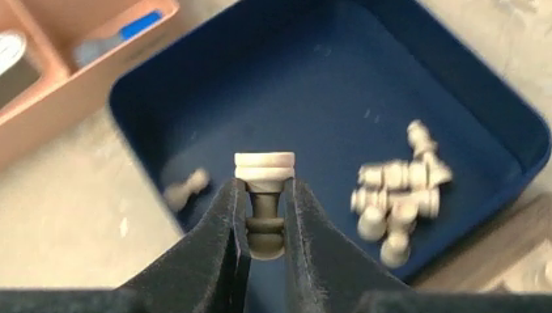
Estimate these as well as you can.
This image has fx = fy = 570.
Of the point at (114, 143) and the point at (362, 283), which one is farther from the camera? the point at (114, 143)
So how far away from us is the point at (492, 139) in this picture? 34.5 centimeters
what depth is the point at (427, 26) at 33.3 centimeters
Find the real distance, not the image one, between the point at (96, 134) and the point at (362, 283). 33.2 centimeters
camera to the point at (59, 261) distance pls 35.1 centimeters
the depth at the point at (408, 131)? 35.2 centimeters
